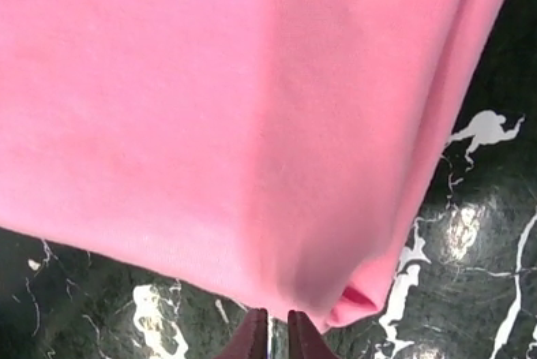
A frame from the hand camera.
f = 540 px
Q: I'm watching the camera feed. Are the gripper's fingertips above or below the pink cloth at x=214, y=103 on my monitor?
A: Below.
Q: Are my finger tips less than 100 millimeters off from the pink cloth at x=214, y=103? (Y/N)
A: Y.
